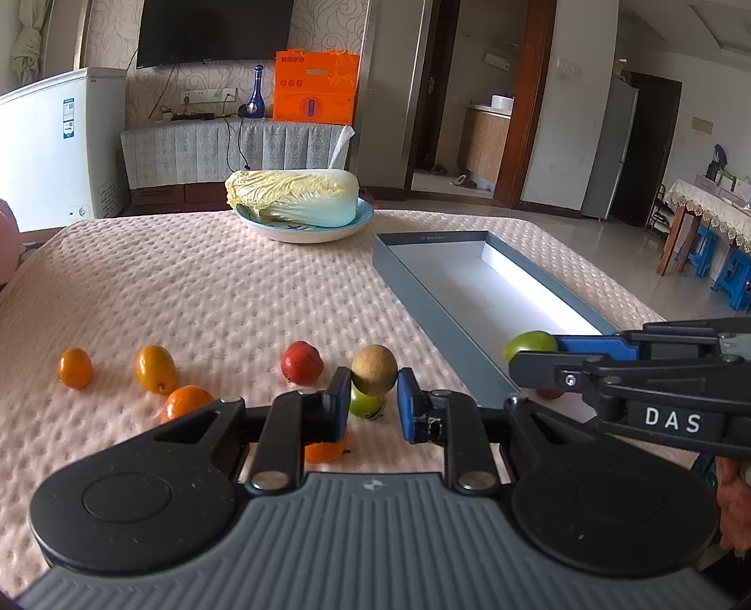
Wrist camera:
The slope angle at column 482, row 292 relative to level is 0 degrees.
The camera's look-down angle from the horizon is 33 degrees.
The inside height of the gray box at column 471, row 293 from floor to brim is 4 cm.
